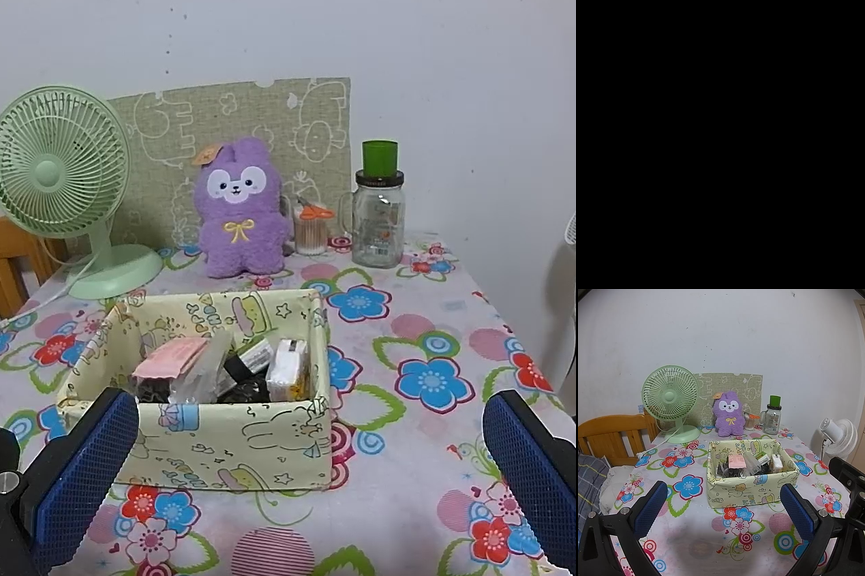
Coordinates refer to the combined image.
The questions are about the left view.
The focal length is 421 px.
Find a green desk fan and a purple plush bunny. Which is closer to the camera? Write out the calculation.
Green desk fan: pixel (62, 175), depth ≈ 46.4 cm
Purple plush bunny: pixel (238, 209), depth ≈ 61.2 cm
Compare the depths: 46.4 < 61.2
Closer: green desk fan
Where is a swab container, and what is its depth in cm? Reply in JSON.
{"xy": [311, 231], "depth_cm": 67.4}
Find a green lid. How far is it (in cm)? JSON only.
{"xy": [380, 156], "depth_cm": 57.3}
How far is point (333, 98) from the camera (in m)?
0.657
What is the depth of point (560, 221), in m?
0.766
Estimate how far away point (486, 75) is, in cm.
64.0
